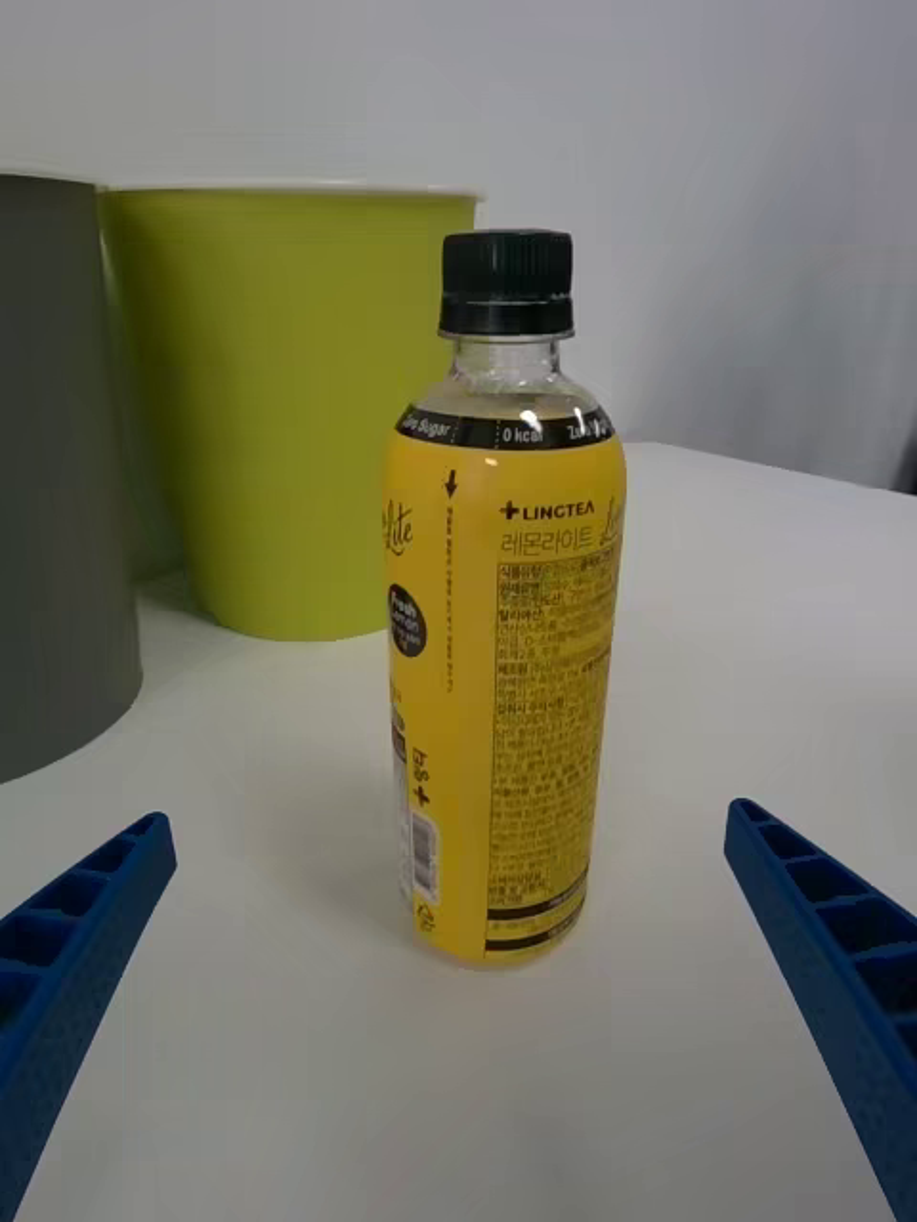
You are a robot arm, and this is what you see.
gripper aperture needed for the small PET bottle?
2.3 in
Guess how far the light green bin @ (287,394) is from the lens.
14.2 in
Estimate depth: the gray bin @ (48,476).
11.2 in
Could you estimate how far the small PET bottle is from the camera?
7.1 in
